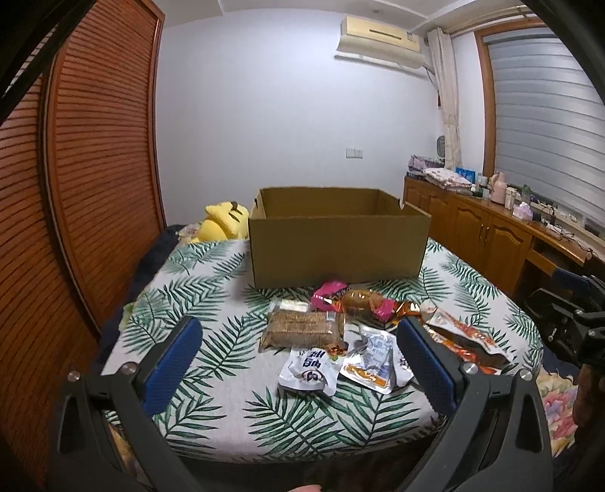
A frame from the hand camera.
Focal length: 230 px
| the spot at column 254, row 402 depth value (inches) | 7.6 |
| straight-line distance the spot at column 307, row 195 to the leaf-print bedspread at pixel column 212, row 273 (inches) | 11.1 |
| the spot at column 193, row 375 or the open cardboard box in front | spot at column 193, row 375 |
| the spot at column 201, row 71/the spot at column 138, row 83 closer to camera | spot at column 138, row 83 |
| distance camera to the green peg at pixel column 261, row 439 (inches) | not in frame |
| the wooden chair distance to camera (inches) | wooden chair not found |
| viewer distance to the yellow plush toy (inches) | 38.7 |
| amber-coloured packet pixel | column 359, row 300 |
